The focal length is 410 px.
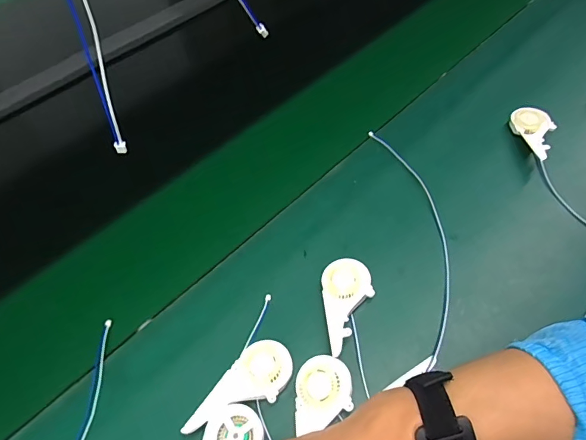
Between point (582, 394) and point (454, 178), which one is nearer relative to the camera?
point (582, 394)

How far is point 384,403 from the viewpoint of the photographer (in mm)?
269

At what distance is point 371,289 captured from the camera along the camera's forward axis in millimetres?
365

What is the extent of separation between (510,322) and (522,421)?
4.81 inches

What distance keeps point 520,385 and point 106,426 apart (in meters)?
0.32

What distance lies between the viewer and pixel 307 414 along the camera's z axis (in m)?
0.32

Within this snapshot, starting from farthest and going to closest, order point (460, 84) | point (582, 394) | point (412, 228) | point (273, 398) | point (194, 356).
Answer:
point (460, 84)
point (412, 228)
point (194, 356)
point (273, 398)
point (582, 394)

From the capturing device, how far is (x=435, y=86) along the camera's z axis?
0.53m

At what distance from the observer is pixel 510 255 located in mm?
379

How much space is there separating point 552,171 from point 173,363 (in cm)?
43.8

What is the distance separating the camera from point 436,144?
487 mm

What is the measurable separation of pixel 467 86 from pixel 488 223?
202mm

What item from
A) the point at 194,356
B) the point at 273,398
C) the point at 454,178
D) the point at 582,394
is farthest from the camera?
the point at 454,178

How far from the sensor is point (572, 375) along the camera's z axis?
0.24m

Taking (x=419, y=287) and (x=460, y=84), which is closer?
(x=419, y=287)

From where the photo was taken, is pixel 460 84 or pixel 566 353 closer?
pixel 566 353

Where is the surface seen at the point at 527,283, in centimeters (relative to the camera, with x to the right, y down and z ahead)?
(22.2, 6.0, 36.3)

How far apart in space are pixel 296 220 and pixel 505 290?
216mm

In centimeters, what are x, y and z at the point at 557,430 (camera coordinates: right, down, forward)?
(16.8, 13.3, 23.9)

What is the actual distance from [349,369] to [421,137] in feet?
1.00

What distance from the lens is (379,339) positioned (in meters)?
0.35

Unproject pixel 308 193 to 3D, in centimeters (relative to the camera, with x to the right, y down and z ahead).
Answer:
(1.9, -2.8, 44.4)

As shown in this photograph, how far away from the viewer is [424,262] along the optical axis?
0.39 metres
